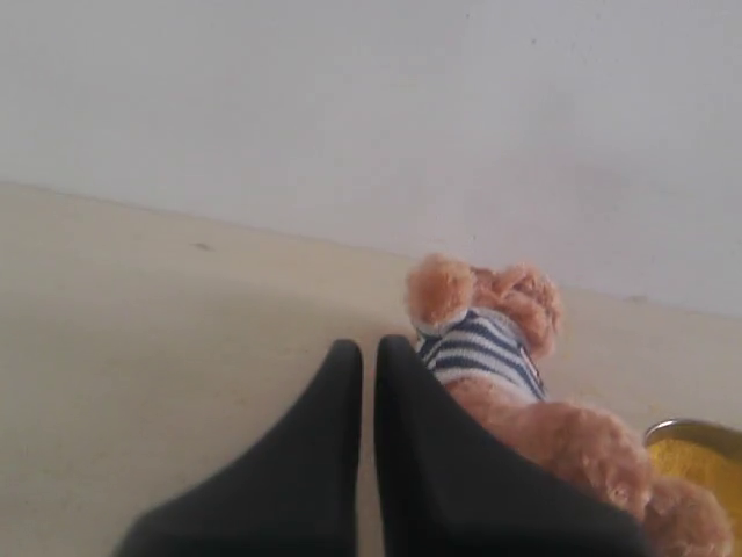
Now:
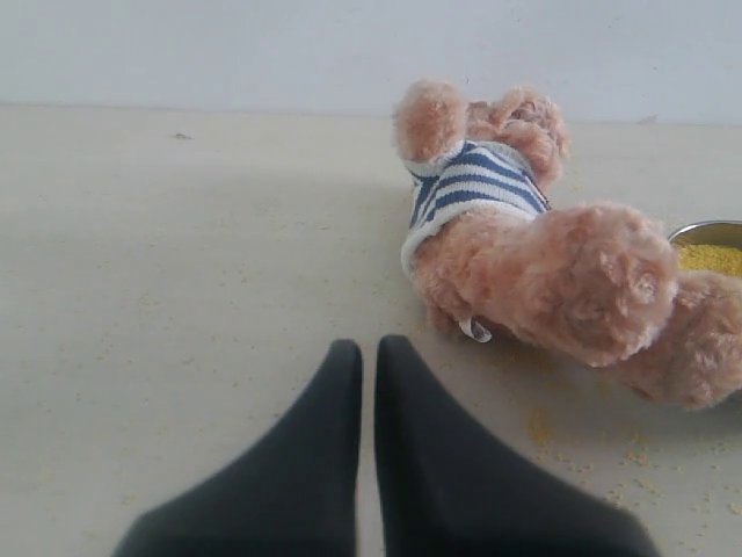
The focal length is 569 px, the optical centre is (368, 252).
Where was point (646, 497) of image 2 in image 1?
out of view
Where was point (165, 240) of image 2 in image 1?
[173, 352]
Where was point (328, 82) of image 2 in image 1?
[348, 219]
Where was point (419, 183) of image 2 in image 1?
[422, 339]
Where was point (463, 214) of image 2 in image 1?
[461, 380]
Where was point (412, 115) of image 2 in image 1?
[425, 282]
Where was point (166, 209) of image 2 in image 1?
[179, 319]
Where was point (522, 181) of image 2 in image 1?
[517, 355]
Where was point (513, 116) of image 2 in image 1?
[513, 288]
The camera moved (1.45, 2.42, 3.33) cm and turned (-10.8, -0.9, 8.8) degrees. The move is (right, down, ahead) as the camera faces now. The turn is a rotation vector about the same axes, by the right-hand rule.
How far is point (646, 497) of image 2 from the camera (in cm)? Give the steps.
Same point in image 1: out of view, so can't triangulate
Estimated depth: about 28.5 cm
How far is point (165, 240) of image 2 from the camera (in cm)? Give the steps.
Same point in image 1: (173, 352)
Lens distortion: small
With the camera's turn undone = (173, 352) rotated by (10.8, 0.9, -8.8) degrees = (196, 271)
Shift in x = 196 - 165 = 31 px
Pixels from centre = 196 - 368 = -172 px
Depth = (focal length * move right - pixels from centre * move ahead) / shift = (569 * 1.45 - (-172) * 3.33) / 31 = (825.05 - (-572.76)) / 31 = 1397.81 / 31 = 45.1 cm
